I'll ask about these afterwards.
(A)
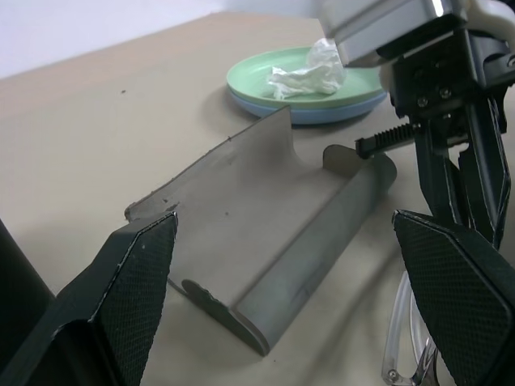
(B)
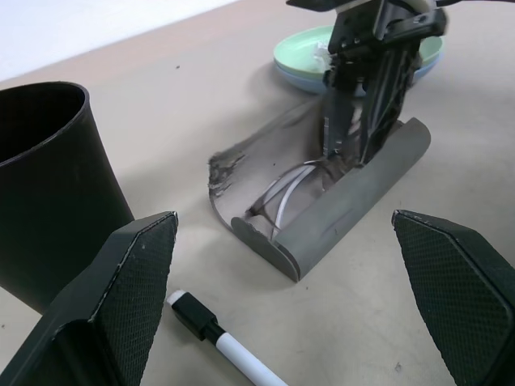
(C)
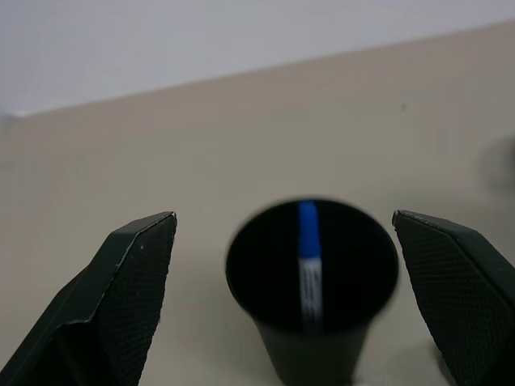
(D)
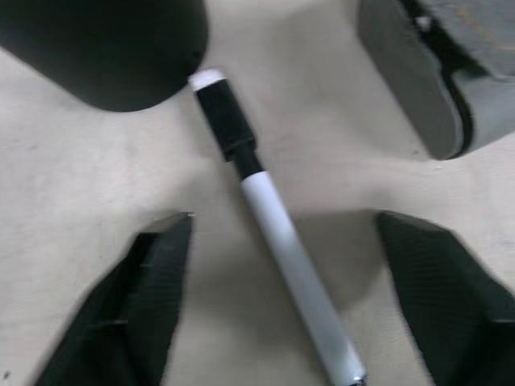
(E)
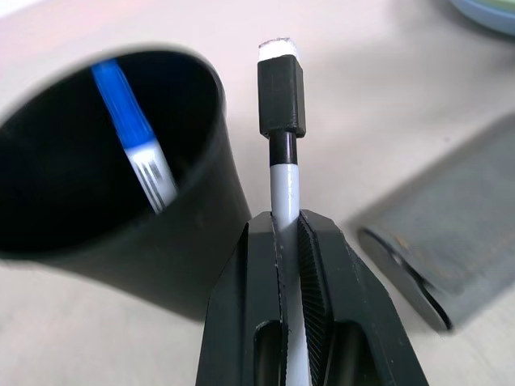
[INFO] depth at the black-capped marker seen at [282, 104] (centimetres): 10.8
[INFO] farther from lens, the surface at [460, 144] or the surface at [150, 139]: surface at [460, 144]
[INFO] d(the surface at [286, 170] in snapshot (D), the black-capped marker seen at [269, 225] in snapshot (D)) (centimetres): 2.3
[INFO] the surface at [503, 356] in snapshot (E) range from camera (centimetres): 14.1
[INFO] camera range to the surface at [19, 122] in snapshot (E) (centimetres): 12.9
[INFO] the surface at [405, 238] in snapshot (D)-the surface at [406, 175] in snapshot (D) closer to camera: surface at [405, 238] in snapshot (D)
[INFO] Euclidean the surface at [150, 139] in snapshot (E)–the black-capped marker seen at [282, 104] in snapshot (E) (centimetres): 5.6
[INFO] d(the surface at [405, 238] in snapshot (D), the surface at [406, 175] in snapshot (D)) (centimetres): 3.4
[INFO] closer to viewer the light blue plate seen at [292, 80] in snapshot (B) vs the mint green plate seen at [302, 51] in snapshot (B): light blue plate
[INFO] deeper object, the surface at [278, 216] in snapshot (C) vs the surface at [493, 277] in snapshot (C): surface at [278, 216] in snapshot (C)
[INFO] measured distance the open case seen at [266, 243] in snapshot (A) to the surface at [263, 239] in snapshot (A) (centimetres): 0.4
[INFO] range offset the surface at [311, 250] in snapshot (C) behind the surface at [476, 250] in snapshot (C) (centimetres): 9.7
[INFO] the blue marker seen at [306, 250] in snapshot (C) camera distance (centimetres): 16.6
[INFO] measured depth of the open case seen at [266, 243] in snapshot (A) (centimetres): 21.2
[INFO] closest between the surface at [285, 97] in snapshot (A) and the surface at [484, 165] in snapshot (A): surface at [484, 165] in snapshot (A)
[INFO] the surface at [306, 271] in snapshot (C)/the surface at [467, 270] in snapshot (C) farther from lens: surface at [306, 271] in snapshot (C)
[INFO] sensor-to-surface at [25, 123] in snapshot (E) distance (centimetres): 13.1
